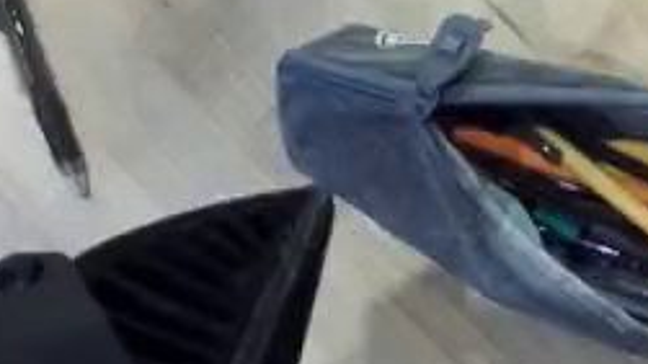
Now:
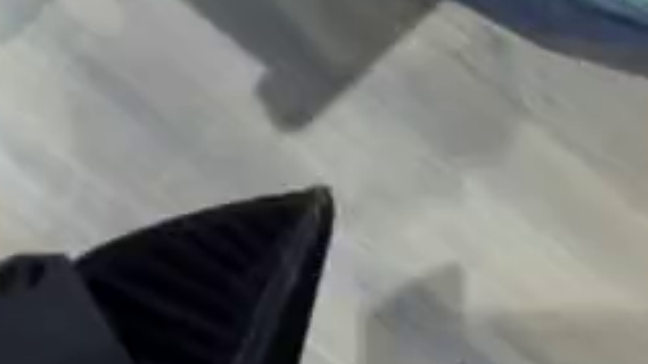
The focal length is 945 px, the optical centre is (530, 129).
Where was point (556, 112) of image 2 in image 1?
out of view
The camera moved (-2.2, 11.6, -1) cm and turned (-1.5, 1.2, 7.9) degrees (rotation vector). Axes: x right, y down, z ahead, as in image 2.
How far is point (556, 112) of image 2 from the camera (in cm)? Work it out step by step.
In image 1: out of view, so can't triangulate
Estimated depth ≈ 45.8 cm
